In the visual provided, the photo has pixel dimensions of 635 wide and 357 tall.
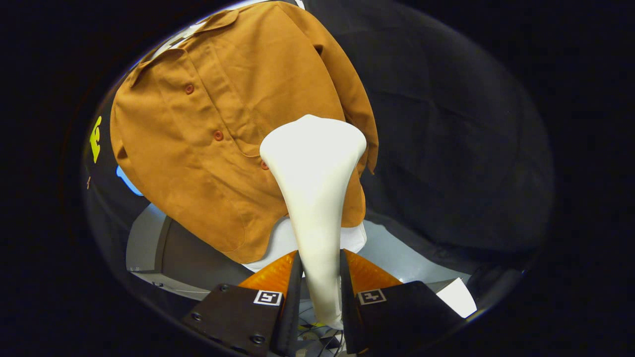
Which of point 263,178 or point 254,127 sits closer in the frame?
point 254,127

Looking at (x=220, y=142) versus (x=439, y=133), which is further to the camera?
(x=439, y=133)

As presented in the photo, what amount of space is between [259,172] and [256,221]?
110mm

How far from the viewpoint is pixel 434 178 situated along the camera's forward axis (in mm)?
523

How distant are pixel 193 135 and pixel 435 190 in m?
0.759

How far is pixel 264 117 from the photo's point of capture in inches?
7.31

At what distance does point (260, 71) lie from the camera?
14.6cm

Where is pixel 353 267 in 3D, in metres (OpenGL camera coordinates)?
(0.024, -0.070, -0.104)

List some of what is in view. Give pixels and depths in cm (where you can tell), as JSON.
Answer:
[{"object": "white sheet", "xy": [456, 297]}, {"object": "brown button-up shirt", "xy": [213, 128], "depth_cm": 16.9}, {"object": "white garment steamer", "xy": [315, 188], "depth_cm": 12.5}]

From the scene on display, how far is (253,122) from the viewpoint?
0.607ft

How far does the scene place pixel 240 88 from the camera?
0.497 ft

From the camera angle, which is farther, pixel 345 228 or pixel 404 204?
pixel 404 204

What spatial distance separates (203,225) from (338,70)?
14.49 inches

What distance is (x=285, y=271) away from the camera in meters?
0.101

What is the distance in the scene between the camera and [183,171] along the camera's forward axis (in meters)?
0.182

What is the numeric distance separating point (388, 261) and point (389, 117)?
98.0 centimetres

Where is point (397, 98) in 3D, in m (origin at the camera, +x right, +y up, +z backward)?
(0.264, 0.344, -0.437)

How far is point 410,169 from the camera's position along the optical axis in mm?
599
